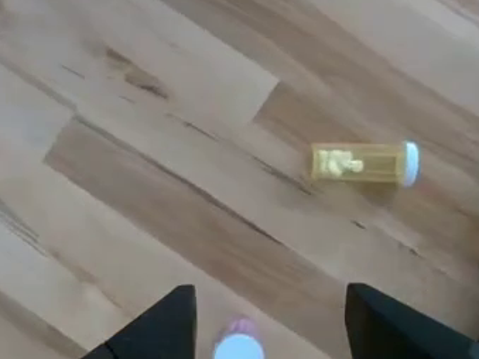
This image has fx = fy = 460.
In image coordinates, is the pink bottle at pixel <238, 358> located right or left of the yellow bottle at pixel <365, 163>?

left

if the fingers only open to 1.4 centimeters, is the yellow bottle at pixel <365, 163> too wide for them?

yes

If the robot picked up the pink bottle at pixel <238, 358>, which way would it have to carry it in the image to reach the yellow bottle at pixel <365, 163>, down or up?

up

